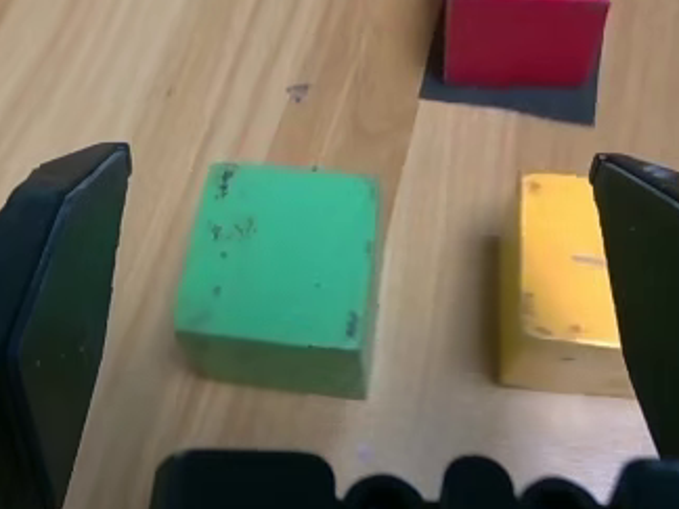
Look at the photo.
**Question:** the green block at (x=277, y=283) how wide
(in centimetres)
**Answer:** 3.9

